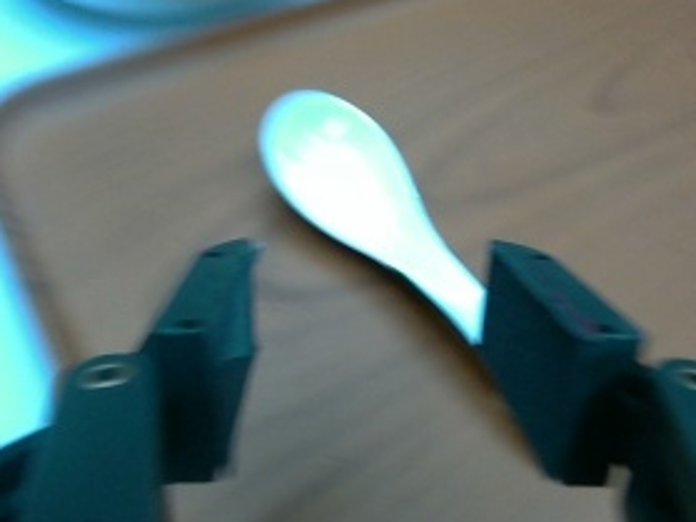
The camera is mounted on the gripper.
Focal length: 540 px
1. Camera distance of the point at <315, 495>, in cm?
13.7
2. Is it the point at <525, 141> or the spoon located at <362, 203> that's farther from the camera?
point at <525, 141>
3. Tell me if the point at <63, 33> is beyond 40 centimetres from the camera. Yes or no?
no
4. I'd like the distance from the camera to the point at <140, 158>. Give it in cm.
20.7
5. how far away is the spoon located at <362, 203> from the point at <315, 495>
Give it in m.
0.097
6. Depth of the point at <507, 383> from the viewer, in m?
0.095
